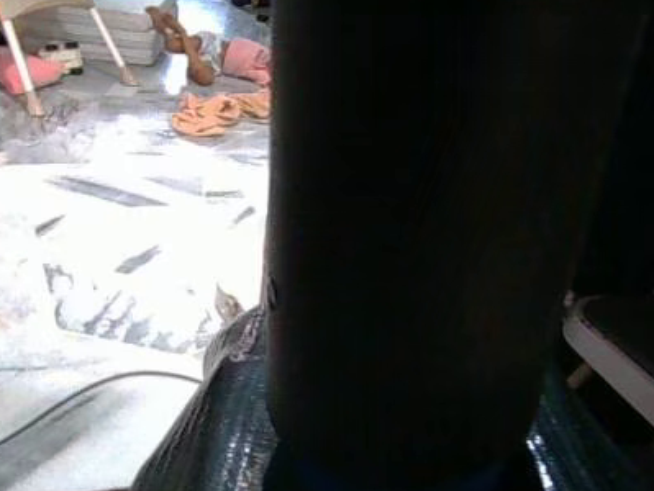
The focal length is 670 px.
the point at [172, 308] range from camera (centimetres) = 144.0
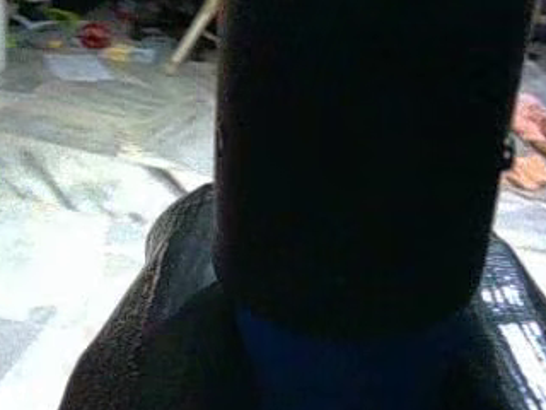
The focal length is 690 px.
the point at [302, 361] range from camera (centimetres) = 6.2
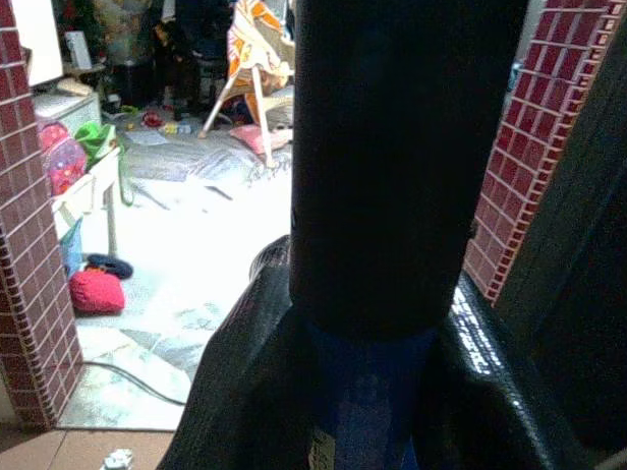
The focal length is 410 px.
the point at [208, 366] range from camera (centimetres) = 5.9
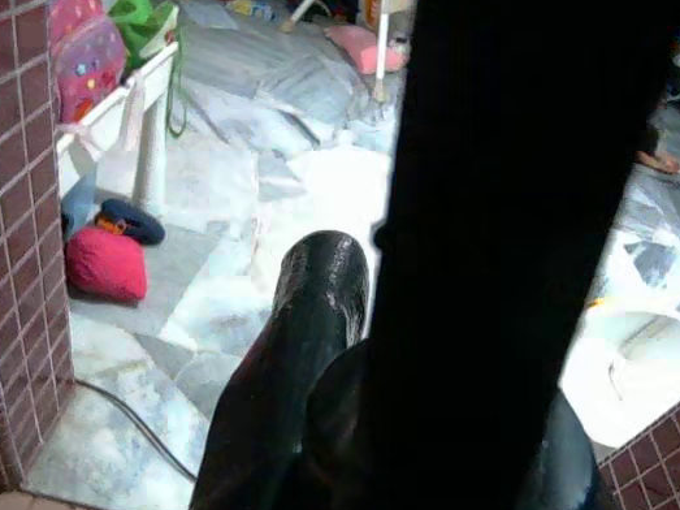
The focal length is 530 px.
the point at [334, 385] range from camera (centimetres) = 6.4
